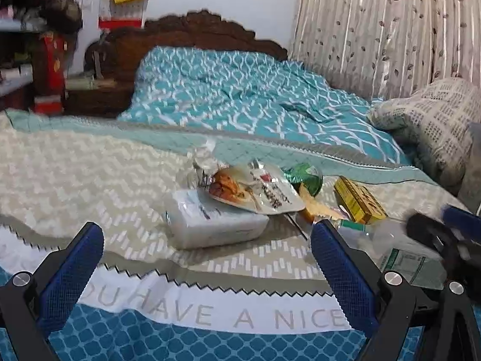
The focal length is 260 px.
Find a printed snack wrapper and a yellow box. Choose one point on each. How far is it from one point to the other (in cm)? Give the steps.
Printed snack wrapper: pixel (250, 187), depth ≈ 28.7 cm
Yellow box: pixel (358, 200), depth ≈ 30.5 cm
Gap in the image plane ≈ 15.6 cm
Depth gap = 30.5 - 28.7 = 1.8 cm
Straight-line distance = √(gap in the image plane² + depth gap²) = √(15.6² + 1.8²) = 15.7 cm
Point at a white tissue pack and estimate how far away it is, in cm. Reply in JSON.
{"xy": [215, 221], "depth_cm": 23.3}
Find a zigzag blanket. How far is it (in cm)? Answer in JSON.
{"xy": [45, 175], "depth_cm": 33.1}
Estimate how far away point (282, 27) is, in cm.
223.2
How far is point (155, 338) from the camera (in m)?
0.146
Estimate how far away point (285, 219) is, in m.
0.311
